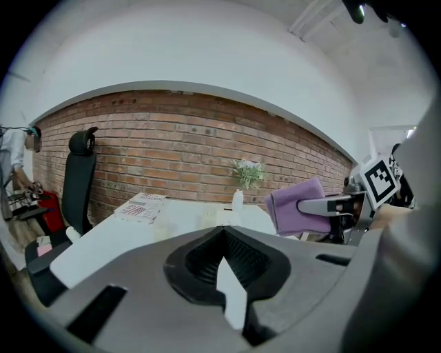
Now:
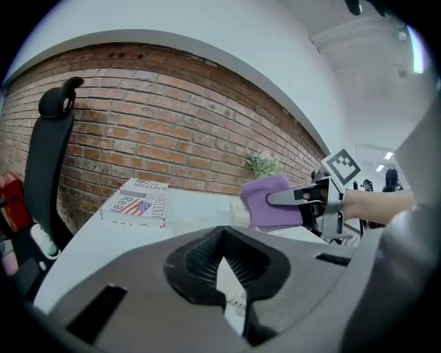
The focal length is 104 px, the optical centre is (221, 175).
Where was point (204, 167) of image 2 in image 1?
[194, 180]
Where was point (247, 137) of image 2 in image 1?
[230, 149]
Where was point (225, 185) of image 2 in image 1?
[216, 194]
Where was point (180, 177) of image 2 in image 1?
[176, 190]
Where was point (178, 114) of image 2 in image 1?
[168, 142]
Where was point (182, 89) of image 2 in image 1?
[169, 121]
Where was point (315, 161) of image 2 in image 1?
[323, 157]
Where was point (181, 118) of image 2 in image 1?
[171, 144]
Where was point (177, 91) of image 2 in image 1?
[165, 124]
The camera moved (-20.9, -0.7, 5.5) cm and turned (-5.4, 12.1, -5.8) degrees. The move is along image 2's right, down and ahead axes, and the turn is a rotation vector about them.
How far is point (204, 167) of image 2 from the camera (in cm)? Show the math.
Match in image 1: (194, 180)
Lens distortion: small
Without the rotation = (194, 180) rotated by (5.4, -12.1, 5.8) degrees = (169, 166)
Parallax in x = 169 − 204 = -35 px
Pixels from centre = 169 − 221 = -52 px
Depth = (focal length × move right − pixels from centre × move ahead) / parallax = (104 × (-20.9) − (-52) × 5.5) / (-35) = (-2173.6 − (-286)) / (-35) = -1887.6 / (-35) = 53.9 cm
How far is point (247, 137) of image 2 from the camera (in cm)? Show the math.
Match in image 1: (230, 149)
Lens distortion: small
Without the rotation = (230, 149) rotated by (5.4, -12.1, 5.8) degrees = (211, 138)
Parallax in x = 211 − 247 = -36 px
Pixels from centre = 211 − 221 = -10 px
Depth = (focal length × move right − pixels from centre × move ahead) / parallax = (104 × (-20.9) − (-10) × 5.5) / (-36) = (-2173.6 − (-55)) / (-36) = -2118.6 / (-36) = 58.8 cm
